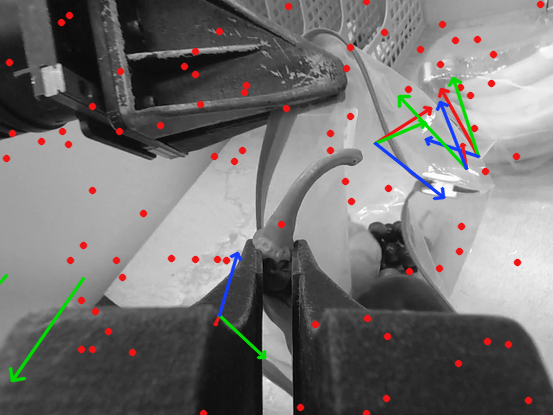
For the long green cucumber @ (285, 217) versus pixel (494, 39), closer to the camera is the long green cucumber @ (285, 217).
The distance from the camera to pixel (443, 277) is 12.0 in.
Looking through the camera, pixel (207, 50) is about 4.9 in away.
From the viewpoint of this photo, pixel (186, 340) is 1.3 in away.
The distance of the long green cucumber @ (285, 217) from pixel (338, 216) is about 2.3 in.
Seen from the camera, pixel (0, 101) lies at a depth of 5.4 in.
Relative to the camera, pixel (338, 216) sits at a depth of 7.1 in.
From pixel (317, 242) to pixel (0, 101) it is 6.1 in.
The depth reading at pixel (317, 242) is 7.2 in.
